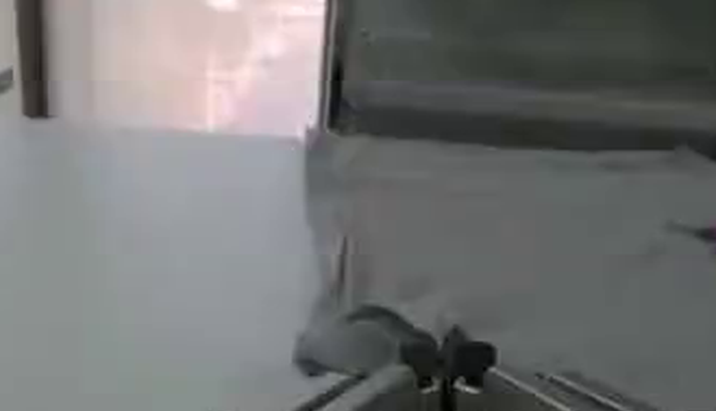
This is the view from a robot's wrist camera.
Q1. Along the viewing direction, how far away is point column 569, row 42? A rough figure will do. Use a full sentence.
A1. The camera is separated from point column 569, row 42 by 5 feet.

Q2. I'd like the distance from the camera to point column 577, row 1. A rough figure will do. Use a full sentence.
A2. Seen from the camera, point column 577, row 1 lies at a depth of 5 feet.

Q3. Along the camera's depth axis, how much farther is point column 371, row 129 than point column 584, row 166? A rough figure will do. Use a full sentence.
A3. The difference in camera distance, point column 371, row 129 minus point column 584, row 166, is 3 feet.

Q4. Estimate the true distance between point column 75, row 183 and point column 623, row 101. A rough figure will do. Use a full sentence.
A4. The estimated distance from point column 623, row 101 to point column 75, row 183 is 3 feet.

Q5. Between point column 236, row 394 and point column 75, row 183, which is nearer the lens? Use a full sentence.
A5. Of point column 236, row 394 and point column 75, row 183, the one nearer the lens is point column 236, row 394.

Q6. Let me know whether point column 623, row 101 is farther from the camera than 2 feet. True or false?
A6. true

Q7. Distance of point column 569, row 42 relative to point column 236, row 394? A rough figure will do. Use a full sentence.
A7. The direct distance between point column 236, row 394 and point column 569, row 42 works out to 5 feet.

